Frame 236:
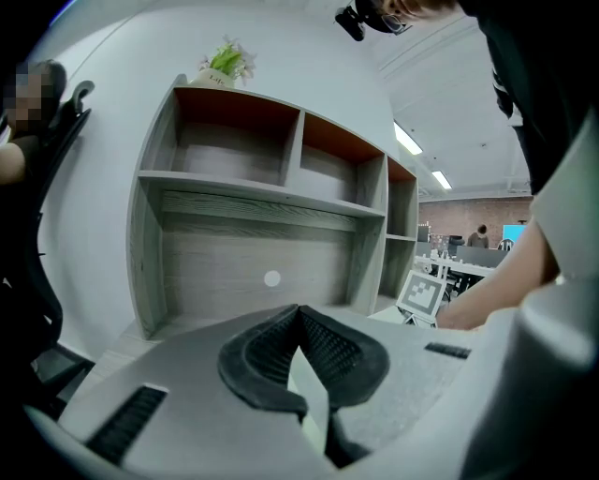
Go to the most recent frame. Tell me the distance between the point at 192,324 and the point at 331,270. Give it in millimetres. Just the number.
465

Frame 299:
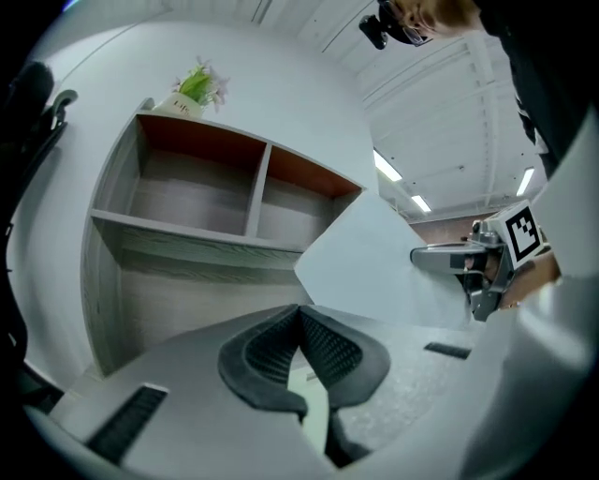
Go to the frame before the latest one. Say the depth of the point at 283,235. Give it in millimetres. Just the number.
413

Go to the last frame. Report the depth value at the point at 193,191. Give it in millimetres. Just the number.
298

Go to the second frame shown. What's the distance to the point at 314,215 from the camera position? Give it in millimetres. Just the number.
481

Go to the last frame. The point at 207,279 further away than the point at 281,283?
Nope

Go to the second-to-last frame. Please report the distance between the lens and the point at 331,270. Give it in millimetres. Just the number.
495

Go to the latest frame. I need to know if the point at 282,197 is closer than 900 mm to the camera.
Yep

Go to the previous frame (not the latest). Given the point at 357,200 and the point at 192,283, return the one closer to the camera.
point at 192,283

